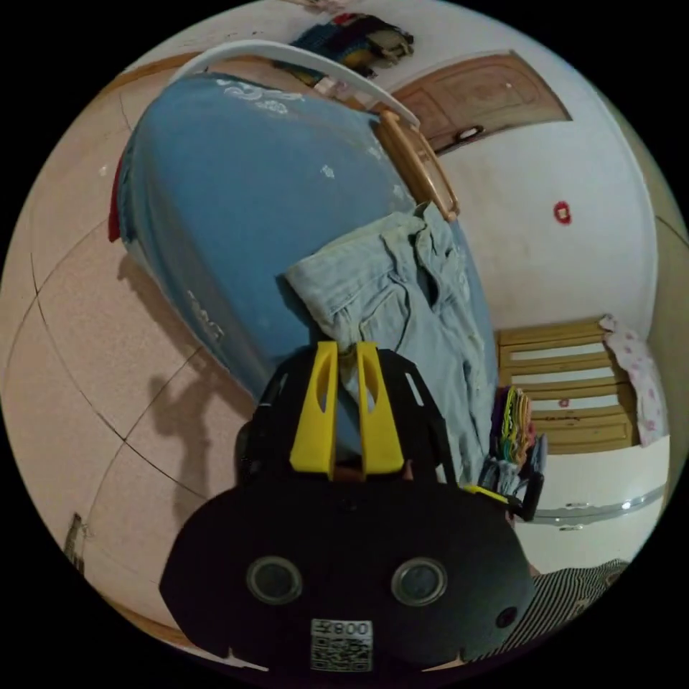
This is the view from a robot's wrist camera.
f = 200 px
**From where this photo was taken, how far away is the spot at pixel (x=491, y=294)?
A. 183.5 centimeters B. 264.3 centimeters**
B

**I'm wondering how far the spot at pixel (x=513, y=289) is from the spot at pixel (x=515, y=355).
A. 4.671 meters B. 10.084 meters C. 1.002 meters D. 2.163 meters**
C

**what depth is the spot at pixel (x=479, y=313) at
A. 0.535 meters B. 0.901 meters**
B

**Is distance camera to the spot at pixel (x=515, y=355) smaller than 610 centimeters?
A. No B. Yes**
B

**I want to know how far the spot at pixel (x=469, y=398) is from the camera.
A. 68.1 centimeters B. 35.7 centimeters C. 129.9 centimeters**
A

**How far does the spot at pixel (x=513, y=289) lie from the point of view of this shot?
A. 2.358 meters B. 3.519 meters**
A

